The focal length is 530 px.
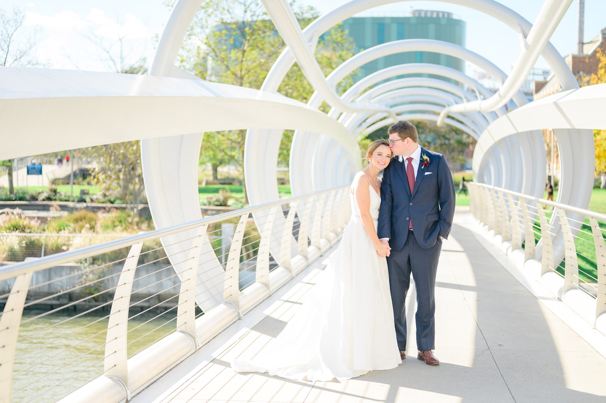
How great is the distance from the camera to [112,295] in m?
17.4

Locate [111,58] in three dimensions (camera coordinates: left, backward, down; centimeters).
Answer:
(946, -2622, -709)

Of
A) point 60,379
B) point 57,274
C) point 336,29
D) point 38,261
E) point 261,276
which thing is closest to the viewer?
point 38,261

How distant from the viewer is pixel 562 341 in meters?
4.36

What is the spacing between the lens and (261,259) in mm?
6090

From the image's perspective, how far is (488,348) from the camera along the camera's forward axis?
426 cm

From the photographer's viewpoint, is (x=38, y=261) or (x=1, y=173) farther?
(x=1, y=173)

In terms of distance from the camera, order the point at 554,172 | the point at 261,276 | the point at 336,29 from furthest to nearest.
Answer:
the point at 554,172 > the point at 336,29 > the point at 261,276

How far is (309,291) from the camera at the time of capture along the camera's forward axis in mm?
6387

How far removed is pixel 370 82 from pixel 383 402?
1614cm

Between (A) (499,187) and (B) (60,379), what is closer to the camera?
(B) (60,379)

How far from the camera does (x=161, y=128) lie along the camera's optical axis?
492cm

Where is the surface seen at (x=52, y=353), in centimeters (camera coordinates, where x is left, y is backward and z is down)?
(629, -1330, 381)

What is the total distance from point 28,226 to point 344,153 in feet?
51.1

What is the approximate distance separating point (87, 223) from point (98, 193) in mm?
8625

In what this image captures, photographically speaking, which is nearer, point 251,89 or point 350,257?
point 350,257

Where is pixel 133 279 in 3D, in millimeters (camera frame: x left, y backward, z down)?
(989, -3092, 458)

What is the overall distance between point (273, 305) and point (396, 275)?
76.4 inches

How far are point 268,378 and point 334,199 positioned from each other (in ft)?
26.0

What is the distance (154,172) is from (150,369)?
10.2 feet

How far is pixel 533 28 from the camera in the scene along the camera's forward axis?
734 centimetres

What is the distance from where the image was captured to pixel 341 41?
94.3 ft

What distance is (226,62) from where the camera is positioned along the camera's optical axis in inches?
1003
